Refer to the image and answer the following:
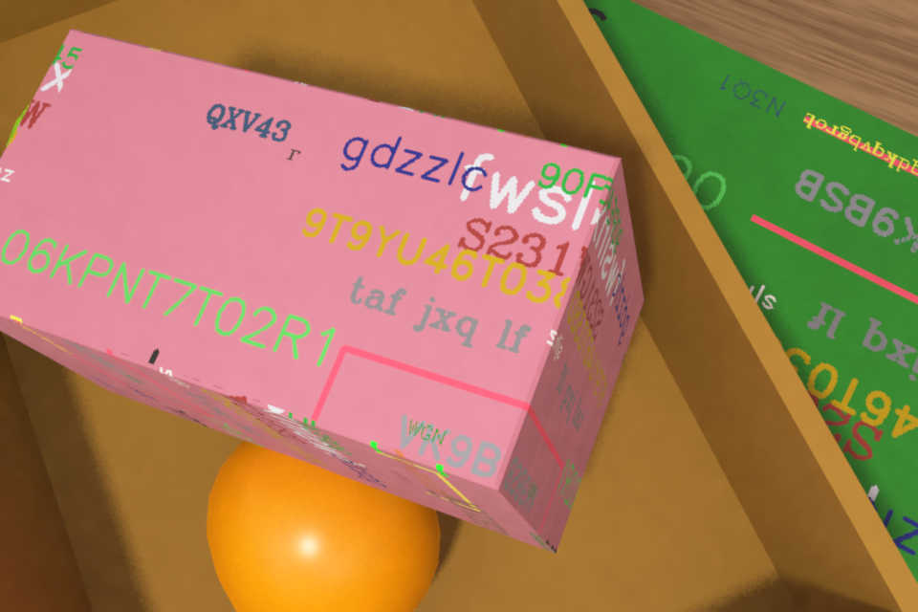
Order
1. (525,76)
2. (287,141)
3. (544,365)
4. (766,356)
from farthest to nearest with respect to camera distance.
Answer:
(525,76)
(766,356)
(287,141)
(544,365)

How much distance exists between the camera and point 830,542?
269 mm

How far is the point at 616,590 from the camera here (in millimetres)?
317

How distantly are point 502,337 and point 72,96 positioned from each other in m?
0.111

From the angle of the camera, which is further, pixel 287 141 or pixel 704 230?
pixel 704 230

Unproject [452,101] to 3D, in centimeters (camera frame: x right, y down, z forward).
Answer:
(-0.2, -7.0, 37.1)

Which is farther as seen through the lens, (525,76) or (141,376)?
(525,76)

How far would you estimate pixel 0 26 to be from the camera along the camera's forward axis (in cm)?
37.2

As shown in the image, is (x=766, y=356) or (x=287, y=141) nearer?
(x=287, y=141)

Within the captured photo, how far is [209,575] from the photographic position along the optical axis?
0.319 meters

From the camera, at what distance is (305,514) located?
0.855ft

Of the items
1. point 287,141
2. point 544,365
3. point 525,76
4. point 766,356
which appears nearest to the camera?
point 544,365

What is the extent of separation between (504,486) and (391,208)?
2.23 inches

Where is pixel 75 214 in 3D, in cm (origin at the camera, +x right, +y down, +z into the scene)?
(-7.8, -1.8, 21.9)

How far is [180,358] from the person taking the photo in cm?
20.2

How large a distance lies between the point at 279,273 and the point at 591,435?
86mm

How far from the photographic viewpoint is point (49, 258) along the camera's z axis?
0.711 feet

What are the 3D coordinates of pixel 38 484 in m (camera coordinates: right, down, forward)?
(-0.122, 0.052, 0.315)

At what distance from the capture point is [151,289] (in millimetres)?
209

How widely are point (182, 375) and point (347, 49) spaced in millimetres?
205

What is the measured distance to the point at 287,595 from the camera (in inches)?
10.27

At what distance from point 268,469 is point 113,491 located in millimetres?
83

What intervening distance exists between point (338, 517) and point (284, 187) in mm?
89
